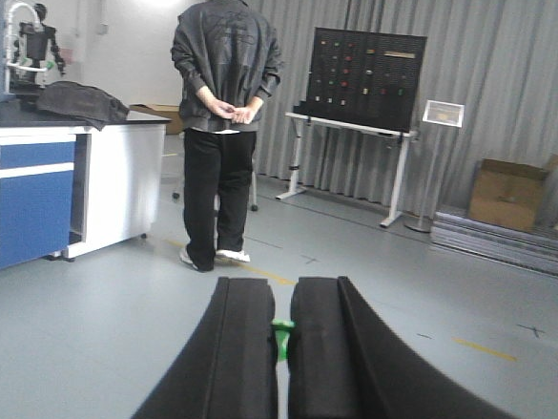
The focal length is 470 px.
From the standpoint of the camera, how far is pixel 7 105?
91.52 inches

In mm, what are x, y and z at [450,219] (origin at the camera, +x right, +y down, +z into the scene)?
(1415, 78, 3890)

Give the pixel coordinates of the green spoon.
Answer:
(282, 338)

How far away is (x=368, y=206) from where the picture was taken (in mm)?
4651

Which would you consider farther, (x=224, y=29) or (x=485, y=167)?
(x=485, y=167)

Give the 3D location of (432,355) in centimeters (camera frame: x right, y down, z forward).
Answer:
(67.2, 63.8, 210.0)

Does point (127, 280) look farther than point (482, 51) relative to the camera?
No

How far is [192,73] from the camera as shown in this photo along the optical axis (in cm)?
224.4

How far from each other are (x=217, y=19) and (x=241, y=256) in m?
1.276

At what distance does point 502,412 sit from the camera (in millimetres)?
70

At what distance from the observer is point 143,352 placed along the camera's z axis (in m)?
1.786

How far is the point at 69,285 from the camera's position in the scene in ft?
7.349

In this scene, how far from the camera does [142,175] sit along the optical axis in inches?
111.22

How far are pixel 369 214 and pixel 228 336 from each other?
436.8 centimetres

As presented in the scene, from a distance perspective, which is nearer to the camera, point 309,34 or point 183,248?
point 183,248

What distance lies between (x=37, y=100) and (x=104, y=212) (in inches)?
28.21

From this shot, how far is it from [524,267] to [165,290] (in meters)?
2.642

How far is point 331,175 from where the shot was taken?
4.927 meters
